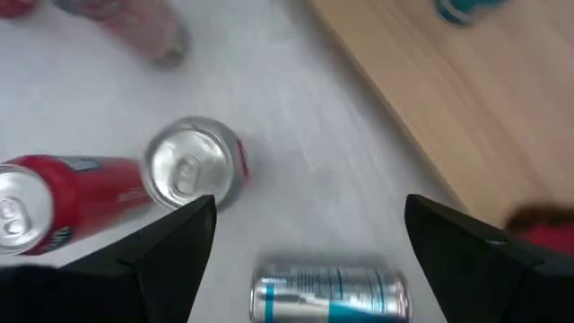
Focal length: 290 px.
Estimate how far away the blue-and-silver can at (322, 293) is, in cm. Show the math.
Physical span ≈ 13.6 cm
Edge pixels: (250, 293), (408, 293)
Apparent span = 408 - 250 = 158 px
Depth = focal length · physical span / apparent span = 290 · 13.6 / 158 = 25.0 cm
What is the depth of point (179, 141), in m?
0.175
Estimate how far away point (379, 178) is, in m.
0.294
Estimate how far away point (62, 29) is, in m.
0.298
